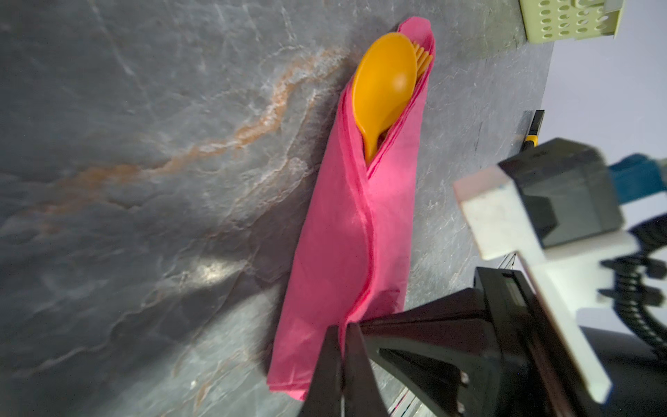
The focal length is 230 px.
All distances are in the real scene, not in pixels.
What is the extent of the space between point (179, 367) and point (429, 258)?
0.690 feet

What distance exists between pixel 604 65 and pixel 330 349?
27.12 inches

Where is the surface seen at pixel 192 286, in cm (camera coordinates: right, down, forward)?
(-5.5, 2.8, 8.8)

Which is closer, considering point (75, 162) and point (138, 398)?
point (75, 162)

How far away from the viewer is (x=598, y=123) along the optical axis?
46.2 centimetres

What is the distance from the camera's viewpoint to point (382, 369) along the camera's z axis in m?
0.21

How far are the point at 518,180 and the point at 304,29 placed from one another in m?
0.10

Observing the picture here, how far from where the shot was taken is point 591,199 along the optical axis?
0.259ft

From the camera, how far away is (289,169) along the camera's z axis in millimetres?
107

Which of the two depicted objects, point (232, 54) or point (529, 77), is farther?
point (529, 77)

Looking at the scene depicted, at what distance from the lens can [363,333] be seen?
151mm

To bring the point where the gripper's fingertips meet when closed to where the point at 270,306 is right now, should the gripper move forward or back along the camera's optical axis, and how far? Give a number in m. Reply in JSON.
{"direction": "forward", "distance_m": 0.020}

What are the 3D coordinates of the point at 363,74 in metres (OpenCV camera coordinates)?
(0.012, -0.058, 0.111)

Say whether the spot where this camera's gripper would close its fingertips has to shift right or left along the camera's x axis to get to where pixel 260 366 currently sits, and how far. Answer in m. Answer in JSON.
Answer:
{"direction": "left", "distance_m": 0.038}

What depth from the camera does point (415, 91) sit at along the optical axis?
0.457 feet

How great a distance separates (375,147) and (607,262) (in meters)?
0.11

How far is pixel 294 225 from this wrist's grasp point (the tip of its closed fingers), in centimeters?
5.1

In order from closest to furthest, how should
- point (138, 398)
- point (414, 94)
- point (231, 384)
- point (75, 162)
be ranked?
point (75, 162), point (138, 398), point (231, 384), point (414, 94)

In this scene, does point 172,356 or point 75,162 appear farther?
point 172,356

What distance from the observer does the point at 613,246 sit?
0.08 metres

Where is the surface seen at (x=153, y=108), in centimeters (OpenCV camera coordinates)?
(-5.6, -2.7, 7.1)

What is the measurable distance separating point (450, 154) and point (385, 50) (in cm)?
13.9

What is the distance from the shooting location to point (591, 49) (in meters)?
0.45

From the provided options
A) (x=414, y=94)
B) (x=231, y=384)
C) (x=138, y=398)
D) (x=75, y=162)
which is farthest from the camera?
(x=414, y=94)

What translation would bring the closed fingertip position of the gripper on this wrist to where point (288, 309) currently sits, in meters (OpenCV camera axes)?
(-0.024, -0.003, 0.020)

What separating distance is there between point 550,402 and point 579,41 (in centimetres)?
64.7

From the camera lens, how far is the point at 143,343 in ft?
0.27
